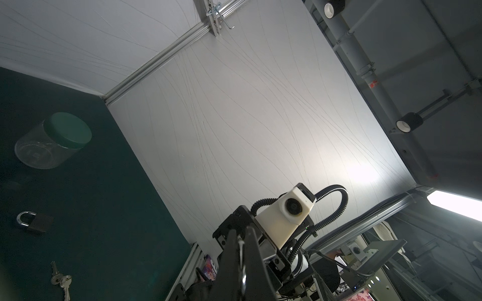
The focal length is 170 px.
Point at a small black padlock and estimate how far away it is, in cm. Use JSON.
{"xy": [42, 221], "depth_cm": 33.4}
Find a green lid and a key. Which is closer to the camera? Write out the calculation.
Green lid: at (66, 129), depth: about 36.8 cm
Key: at (66, 281), depth: about 32.3 cm
Compare the depths: 32.3 < 36.8
Closer to the camera: key
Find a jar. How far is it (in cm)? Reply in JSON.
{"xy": [56, 139], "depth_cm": 35.4}
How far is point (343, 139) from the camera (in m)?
0.72
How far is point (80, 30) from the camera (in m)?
0.48
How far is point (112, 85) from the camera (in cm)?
73.8
